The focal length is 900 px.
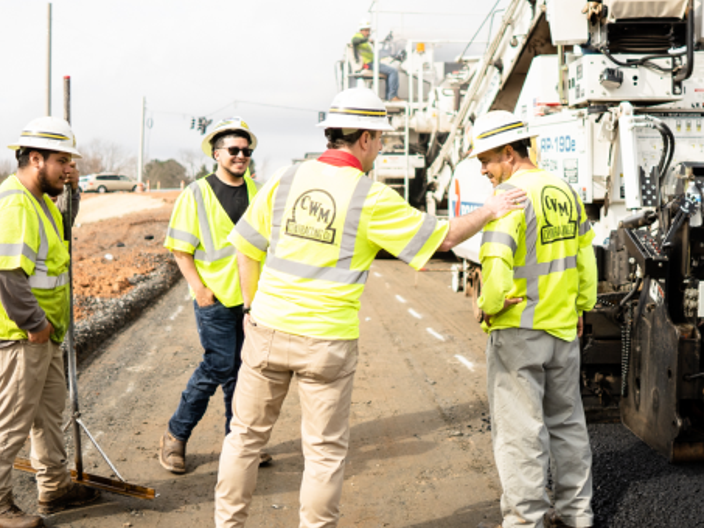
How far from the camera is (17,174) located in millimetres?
4521

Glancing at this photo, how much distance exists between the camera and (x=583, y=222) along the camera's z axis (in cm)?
442

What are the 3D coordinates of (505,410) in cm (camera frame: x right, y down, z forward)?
(72, 69, 419)

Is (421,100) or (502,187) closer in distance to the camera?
(502,187)

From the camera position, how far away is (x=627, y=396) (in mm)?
5335

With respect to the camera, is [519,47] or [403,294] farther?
[403,294]

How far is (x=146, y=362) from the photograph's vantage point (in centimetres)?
847

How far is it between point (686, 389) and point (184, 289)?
10917mm

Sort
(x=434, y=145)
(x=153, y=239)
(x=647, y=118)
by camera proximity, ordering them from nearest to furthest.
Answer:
(x=647, y=118) < (x=434, y=145) < (x=153, y=239)

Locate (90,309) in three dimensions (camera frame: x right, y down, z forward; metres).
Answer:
(-3.09, 0.55, 10.81)

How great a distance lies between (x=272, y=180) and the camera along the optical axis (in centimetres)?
386

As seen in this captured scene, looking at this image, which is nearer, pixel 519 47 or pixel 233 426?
pixel 233 426

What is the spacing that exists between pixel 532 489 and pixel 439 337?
5472 mm

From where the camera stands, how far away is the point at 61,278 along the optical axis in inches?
180

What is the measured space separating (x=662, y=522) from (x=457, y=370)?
3737mm

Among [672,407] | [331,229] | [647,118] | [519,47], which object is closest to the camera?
[331,229]

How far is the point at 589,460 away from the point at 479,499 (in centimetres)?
78

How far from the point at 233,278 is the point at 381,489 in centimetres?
145

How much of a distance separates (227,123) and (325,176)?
1712 millimetres

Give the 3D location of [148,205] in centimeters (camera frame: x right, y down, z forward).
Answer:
(-817, -234, 3661)

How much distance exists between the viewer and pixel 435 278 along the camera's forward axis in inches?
599

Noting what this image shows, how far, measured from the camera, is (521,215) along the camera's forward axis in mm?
4076

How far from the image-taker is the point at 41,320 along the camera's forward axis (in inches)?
170
